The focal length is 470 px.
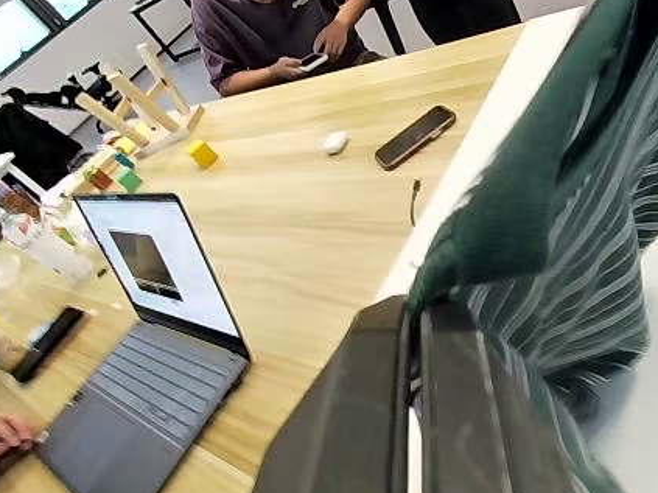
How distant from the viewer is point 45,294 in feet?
3.65

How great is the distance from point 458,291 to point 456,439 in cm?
3.5

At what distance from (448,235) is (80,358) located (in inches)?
34.16

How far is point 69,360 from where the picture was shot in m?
0.84

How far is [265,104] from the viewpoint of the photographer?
118.3cm

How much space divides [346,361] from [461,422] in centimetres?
2.0

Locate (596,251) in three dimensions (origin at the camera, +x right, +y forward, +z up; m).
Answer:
(0.098, 0.161, -0.002)

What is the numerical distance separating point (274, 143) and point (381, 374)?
3.156ft

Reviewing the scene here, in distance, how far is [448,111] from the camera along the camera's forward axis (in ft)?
2.29

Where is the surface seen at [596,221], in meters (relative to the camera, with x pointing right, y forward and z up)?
(0.090, 0.148, 0.008)

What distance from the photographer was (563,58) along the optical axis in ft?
0.31

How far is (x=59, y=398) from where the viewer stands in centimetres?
77.0

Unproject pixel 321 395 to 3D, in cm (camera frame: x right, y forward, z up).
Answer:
(-0.1, 6.7, -2.1)

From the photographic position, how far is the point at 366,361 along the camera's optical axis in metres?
0.07

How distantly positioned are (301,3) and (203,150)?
24.37 inches

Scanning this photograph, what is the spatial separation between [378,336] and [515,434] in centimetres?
2.6

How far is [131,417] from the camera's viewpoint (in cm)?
62.0

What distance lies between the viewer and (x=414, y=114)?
2.489 ft
